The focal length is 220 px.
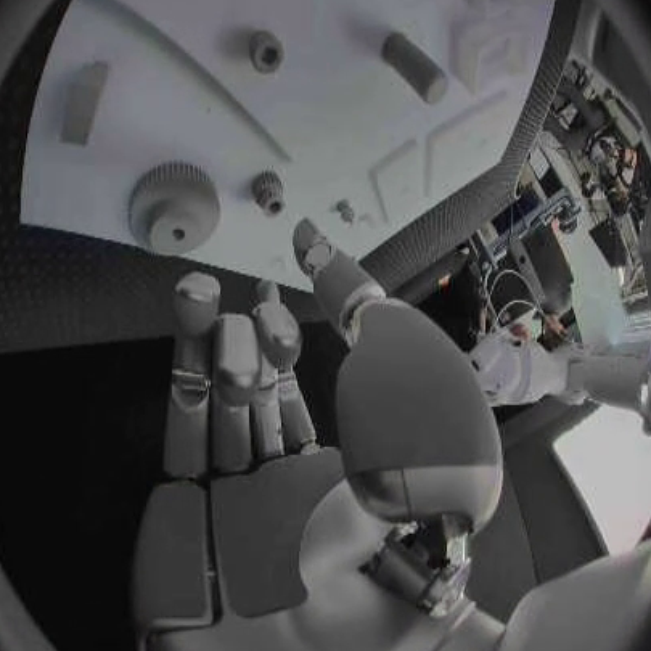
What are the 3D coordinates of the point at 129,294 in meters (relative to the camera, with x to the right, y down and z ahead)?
(-0.184, -0.023, 0.153)

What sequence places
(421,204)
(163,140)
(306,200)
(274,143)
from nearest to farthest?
(163,140) → (274,143) → (306,200) → (421,204)

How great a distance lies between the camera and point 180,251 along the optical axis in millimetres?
125

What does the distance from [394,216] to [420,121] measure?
13.8 centimetres

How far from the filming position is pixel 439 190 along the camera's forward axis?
26.4cm

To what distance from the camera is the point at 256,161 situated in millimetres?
123

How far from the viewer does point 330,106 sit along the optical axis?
10.6cm

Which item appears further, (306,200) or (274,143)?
(306,200)

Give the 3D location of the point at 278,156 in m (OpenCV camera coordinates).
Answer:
(-0.031, -0.092, 0.128)

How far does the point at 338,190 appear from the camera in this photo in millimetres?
187

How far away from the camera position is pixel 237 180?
0.128 metres

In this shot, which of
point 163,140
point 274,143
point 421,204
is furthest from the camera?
point 421,204

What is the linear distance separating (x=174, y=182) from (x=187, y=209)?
0.051 ft

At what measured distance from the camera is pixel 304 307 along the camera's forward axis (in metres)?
0.452

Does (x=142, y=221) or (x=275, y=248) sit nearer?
(x=142, y=221)

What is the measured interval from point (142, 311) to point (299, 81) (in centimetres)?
22.6

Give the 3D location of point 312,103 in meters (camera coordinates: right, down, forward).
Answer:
(-0.007, -0.101, 0.099)

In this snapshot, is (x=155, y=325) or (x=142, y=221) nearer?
(x=142, y=221)

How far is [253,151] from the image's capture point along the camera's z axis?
11.5 cm

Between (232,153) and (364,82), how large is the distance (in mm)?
87

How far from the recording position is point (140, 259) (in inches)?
5.24

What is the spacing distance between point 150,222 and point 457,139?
277 millimetres

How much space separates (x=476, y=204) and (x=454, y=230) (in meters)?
0.094
